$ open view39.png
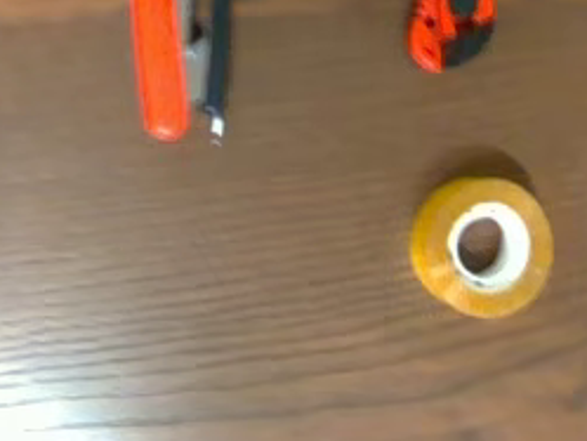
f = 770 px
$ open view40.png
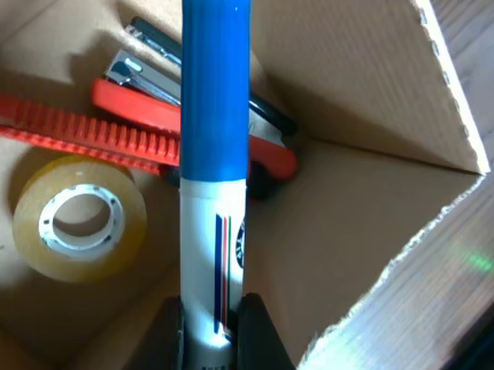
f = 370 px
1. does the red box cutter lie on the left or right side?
left
